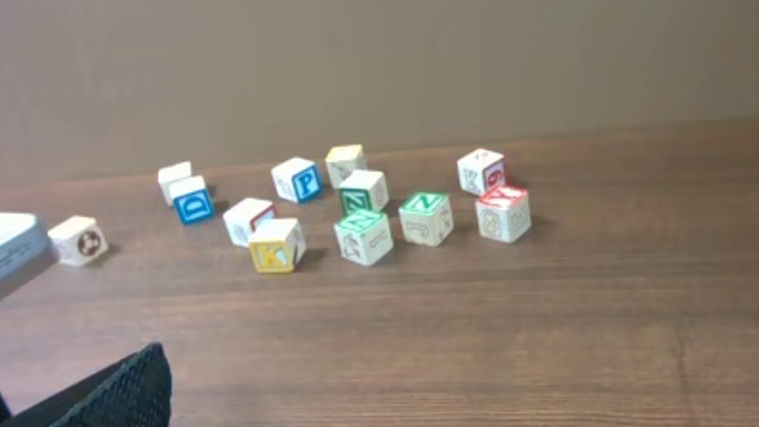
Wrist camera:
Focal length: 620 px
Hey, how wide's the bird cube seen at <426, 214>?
4.0 cm
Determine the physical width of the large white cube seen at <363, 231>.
4.0 cm
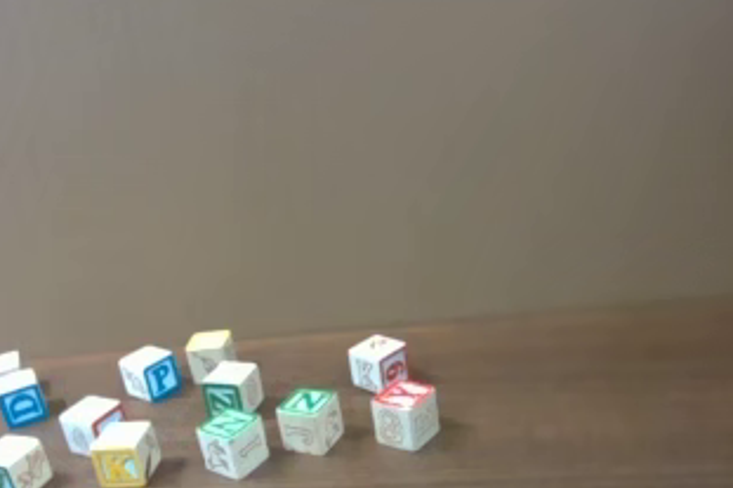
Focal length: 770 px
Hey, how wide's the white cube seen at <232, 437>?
3.8 cm
